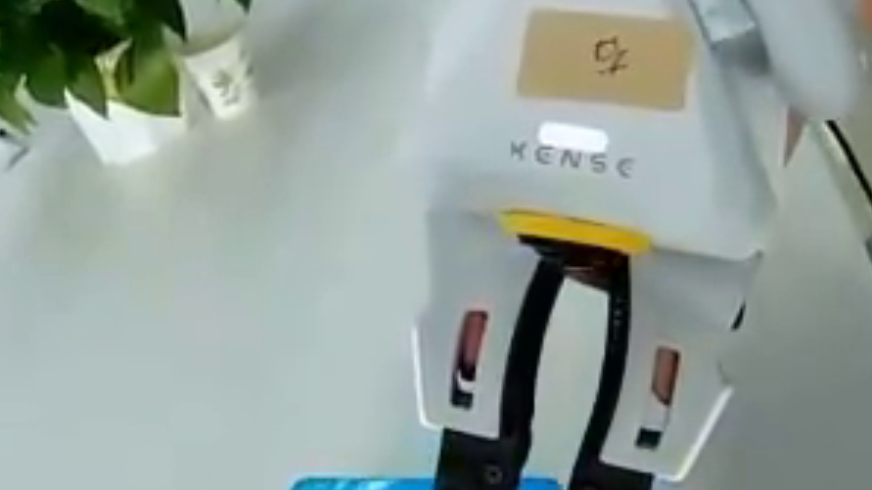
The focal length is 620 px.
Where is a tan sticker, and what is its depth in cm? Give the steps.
Position in the image: (600, 57)
Edge pixels: (523, 51), (690, 66)
Span in pixels = √((690 − 523)² + (66 − 51)²) = 168 px
Real span ≈ 2.6 cm
Depth = focal length × real span / span in pixels = 620 × 2.6 / 168 = 9.6 cm
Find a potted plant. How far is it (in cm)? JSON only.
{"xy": [57, 13], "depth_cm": 36.5}
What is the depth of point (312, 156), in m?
0.492
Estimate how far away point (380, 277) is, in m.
0.397
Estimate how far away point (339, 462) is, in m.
0.313
